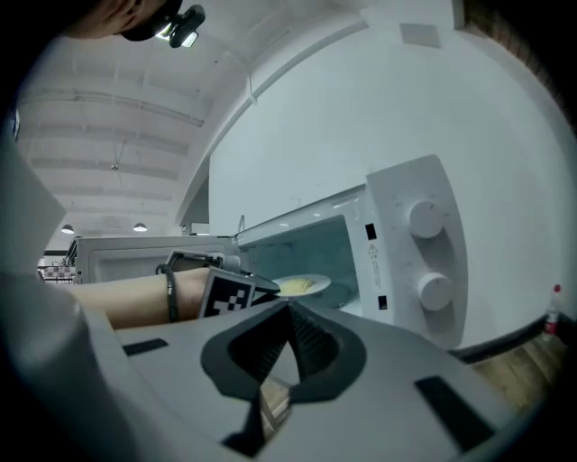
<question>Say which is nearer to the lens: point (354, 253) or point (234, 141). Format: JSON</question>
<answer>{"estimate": "point (354, 253)"}</answer>
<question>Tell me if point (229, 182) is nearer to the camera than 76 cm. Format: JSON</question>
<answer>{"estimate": false}</answer>
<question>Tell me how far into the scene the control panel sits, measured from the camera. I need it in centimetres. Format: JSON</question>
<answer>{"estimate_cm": 12.3}</answer>
